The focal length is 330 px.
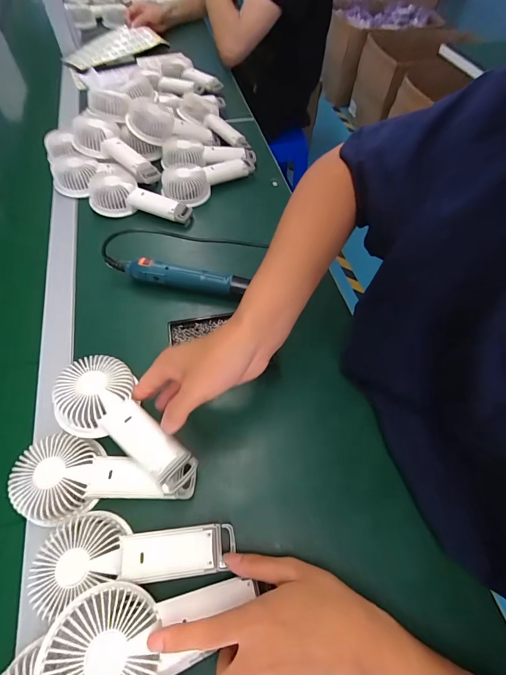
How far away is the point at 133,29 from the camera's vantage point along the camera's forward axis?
2.931 feet

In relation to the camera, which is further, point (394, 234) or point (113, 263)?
point (113, 263)

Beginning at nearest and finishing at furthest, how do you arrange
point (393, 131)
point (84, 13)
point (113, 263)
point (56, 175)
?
point (393, 131)
point (113, 263)
point (56, 175)
point (84, 13)

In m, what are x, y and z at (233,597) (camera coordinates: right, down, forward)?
(-0.016, 0.225, 0.281)

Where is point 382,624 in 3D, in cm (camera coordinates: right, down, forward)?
(10.4, 23.0, 26.1)

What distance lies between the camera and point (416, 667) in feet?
0.799

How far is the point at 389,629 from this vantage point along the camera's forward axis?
26.0 cm

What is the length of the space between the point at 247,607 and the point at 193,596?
0.053m

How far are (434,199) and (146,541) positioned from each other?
38.6cm

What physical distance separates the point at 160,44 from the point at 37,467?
1126 millimetres

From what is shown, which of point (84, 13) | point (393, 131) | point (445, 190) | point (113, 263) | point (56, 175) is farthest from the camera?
point (84, 13)

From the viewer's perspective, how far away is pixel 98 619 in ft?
0.801

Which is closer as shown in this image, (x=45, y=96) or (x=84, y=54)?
(x=84, y=54)

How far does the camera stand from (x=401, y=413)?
1.282ft

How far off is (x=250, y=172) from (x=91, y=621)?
0.670 m

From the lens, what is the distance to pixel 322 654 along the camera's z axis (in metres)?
0.245

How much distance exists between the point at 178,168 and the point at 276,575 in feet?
1.995

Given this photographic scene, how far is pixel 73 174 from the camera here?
0.570 metres

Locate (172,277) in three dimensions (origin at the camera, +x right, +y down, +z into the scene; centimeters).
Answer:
(-11.7, -8.7, 47.5)

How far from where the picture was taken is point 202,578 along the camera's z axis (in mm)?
299

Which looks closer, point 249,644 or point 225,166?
point 249,644

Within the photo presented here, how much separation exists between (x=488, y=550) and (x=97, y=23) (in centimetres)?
152.3

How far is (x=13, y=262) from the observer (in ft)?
2.702
